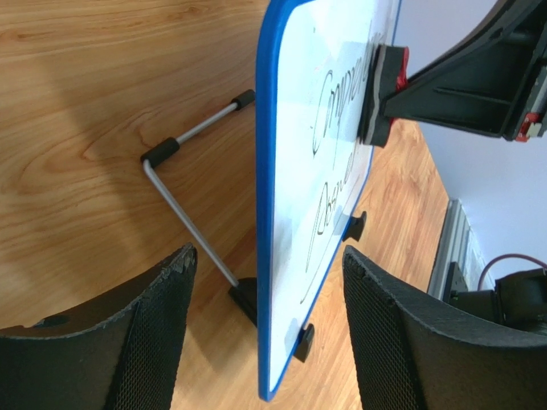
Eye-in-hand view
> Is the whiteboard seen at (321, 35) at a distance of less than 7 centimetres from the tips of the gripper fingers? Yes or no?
no
